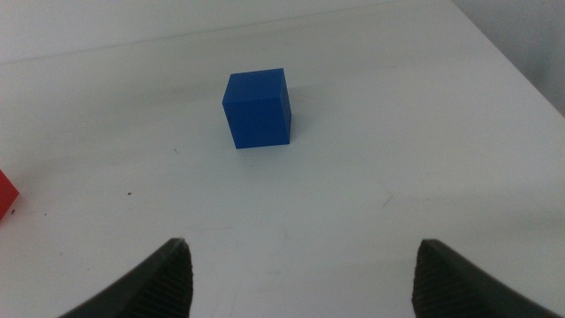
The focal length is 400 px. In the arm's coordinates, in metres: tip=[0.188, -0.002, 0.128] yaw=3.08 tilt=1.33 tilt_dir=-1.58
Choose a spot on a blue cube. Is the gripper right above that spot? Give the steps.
Blue cube: pixel (257, 109)
Spot straight below the gripper: below the image
Error right in the image ≈ -0.039 m
Error up in the image ≈ 0.223 m
Image right, in the arm's axes = (cos(yaw), sin(yaw)) = (cos(3.08), sin(3.08)) = (-0.998, 0.062)
Image up, in the arm's axes = (-sin(yaw), cos(yaw)) = (-0.062, -0.998)
Move = error right × image right + error up × image up = -0.039 × (-0.998, 0.062) + 0.223 × (-0.062, -0.998) = (0.025, -0.225) m
Target = tip + move = (0.188, -0.002) + (0.025, -0.225) = (0.213, -0.227) m
Distance to move = √(0.025² + (-0.225)²) = 0.226 m
Lined up (within 0.02 m)? 0.226 ≥ 0.02, so no
